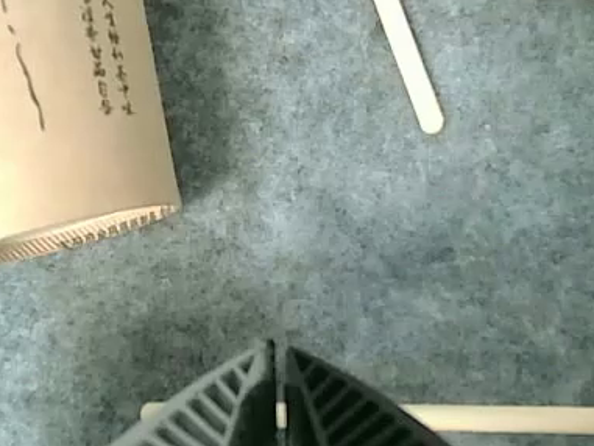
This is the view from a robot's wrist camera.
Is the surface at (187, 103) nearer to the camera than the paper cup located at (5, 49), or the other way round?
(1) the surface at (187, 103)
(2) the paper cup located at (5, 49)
(2) the paper cup located at (5, 49)
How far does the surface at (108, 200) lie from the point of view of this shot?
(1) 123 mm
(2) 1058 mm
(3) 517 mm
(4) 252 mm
(1) 123 mm
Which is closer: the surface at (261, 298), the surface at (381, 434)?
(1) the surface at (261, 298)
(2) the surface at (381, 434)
(2) the surface at (381, 434)
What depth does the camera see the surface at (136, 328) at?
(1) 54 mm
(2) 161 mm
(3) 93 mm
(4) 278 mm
(2) 161 mm
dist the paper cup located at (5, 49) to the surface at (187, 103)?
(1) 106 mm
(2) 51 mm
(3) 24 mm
(2) 51 mm
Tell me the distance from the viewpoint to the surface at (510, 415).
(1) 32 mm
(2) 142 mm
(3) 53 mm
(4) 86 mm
(2) 142 mm
